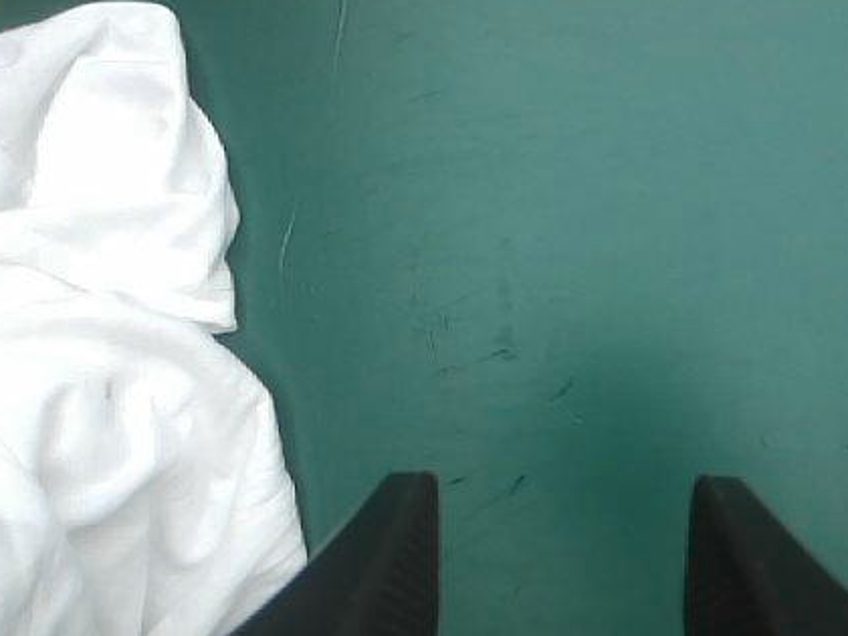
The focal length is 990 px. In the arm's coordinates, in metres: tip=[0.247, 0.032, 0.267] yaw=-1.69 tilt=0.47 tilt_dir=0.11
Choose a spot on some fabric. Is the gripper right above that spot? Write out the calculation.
Fabric: pixel (101, 513)
Going straight down, the gripper lands at: (621, 447)
Error right in the picture ≈ -0.151 m
Error up in the picture ≈ -0.021 m
Picture right, in the arm's axes = (cos(yaw), sin(yaw)) = (cos(-1.69), sin(-1.69)) = (-0.119, -0.993)
Picture up, in the arm's axes = (-sin(yaw), cos(yaw)) = (0.993, -0.119)
Move = error right × picture right + error up × picture up = -0.151 × (-0.119, -0.993) + (-0.021) × (0.993, -0.119) = (-0.003, 0.152) m
Goal = tip + move = (0.247, 0.032) + (-0.003, 0.152) = (0.244, 0.184) m
Distance to move = √((-0.003)² + 0.152²) = 0.152 m
Lined up (within 0.02 m)? 0.152 ≥ 0.02, so no
